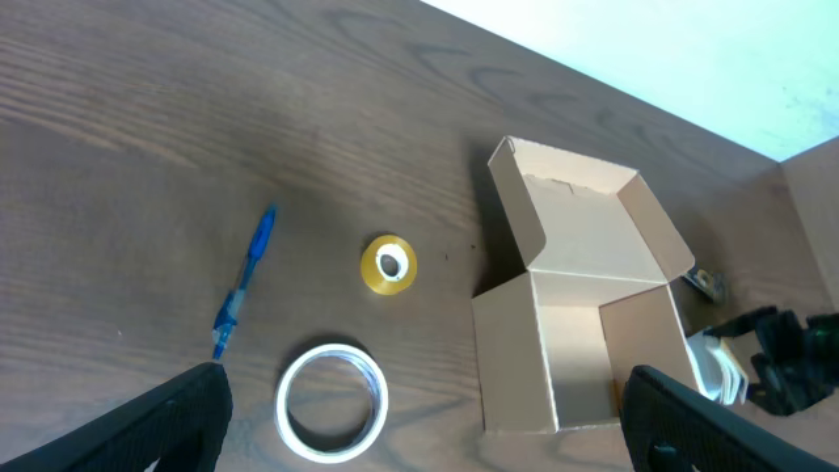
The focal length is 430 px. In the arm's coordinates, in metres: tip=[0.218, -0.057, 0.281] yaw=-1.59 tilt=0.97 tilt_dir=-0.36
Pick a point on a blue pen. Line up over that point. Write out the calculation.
Blue pen: pixel (226, 319)
Spot straight below the gripper: (258, 417)
Gap right in the image ≈ -0.037 m
Gap up in the image ≈ 0.072 m
Image right, in the arm's axes = (cos(yaw), sin(yaw)) = (cos(-1.59), sin(-1.59)) = (-0.019, -1.000)
Image up, in the arm's axes = (-sin(yaw), cos(yaw)) = (1.000, -0.019)
Move = gap right × image right + gap up × image up = -0.037 × (-0.019, -1.000) + 0.072 × (1.000, -0.019) = (0.073, 0.036) m
New position = tip + move = (0.218, -0.057) + (0.073, 0.036) = (0.291, -0.021) m
Distance to move = √(0.073² + 0.036²) = 0.081 m
Lined up before moving (within 0.02 m)? 0.081 ≥ 0.02, so no
